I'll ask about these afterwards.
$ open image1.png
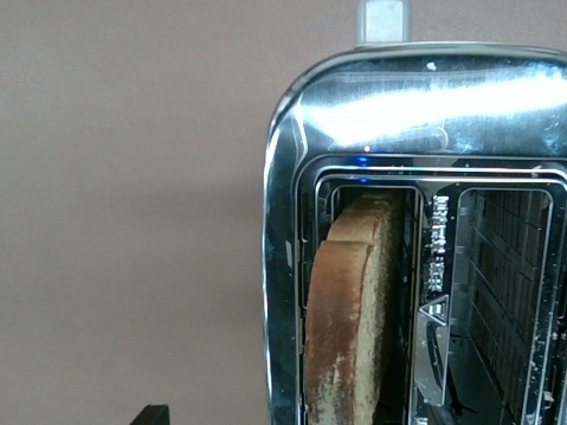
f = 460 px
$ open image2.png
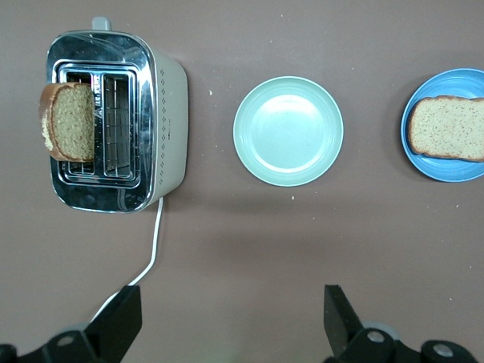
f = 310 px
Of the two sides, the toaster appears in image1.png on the right.
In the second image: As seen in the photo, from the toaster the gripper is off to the right.
